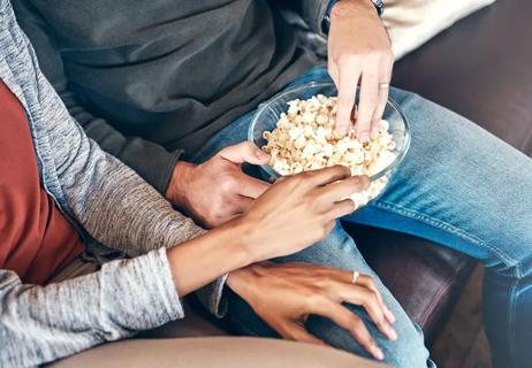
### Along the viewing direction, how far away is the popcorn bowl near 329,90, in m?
Approximately 1.35 m.

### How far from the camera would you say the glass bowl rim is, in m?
Approximately 1.35 m.

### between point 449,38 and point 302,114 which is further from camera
Point 449,38.

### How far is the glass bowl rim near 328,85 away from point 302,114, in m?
Approximately 0.11 m.

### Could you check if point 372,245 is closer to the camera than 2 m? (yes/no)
Yes.

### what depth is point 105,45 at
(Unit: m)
Approximately 1.21 m.

